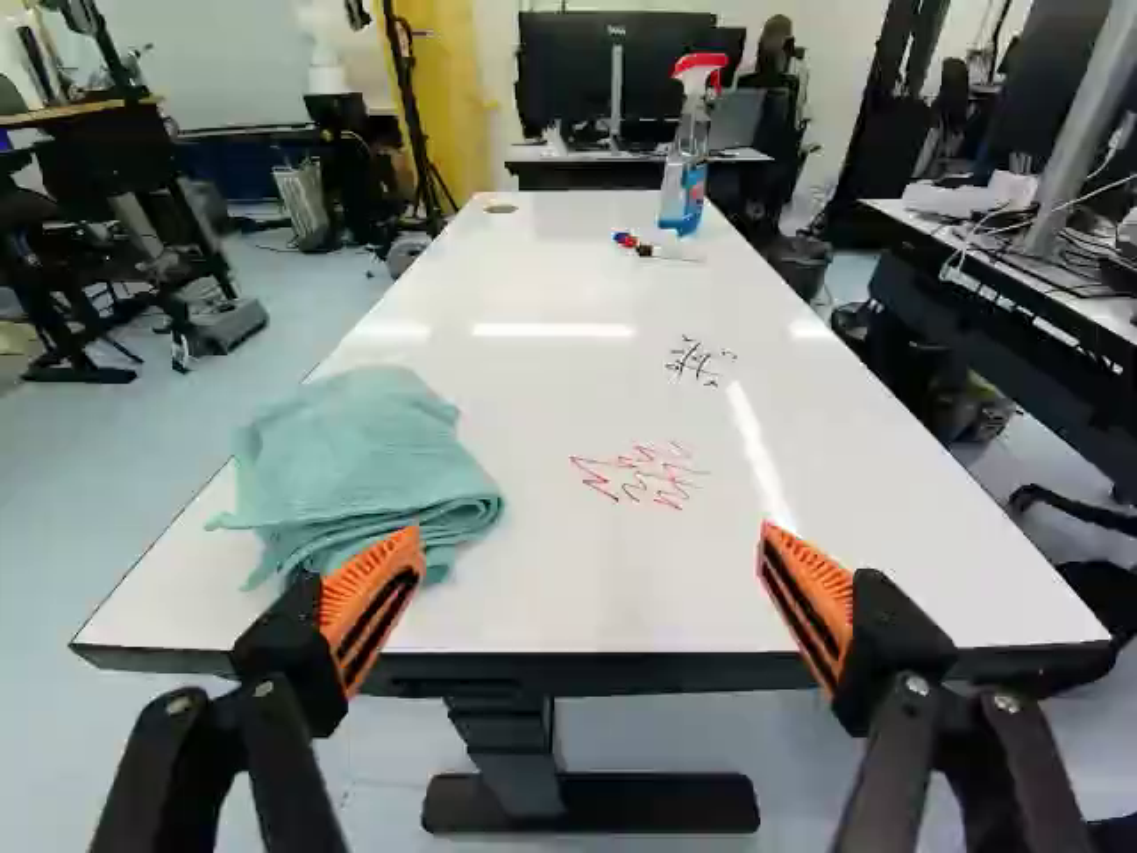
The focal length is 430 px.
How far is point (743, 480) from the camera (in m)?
0.315
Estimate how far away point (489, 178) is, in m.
4.741
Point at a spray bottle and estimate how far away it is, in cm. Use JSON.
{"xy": [690, 146], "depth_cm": 73.9}
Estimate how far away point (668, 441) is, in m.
0.350
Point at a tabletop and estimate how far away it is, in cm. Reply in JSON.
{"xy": [533, 400], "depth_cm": 39.3}
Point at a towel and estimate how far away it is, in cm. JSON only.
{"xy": [365, 464], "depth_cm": 27.6}
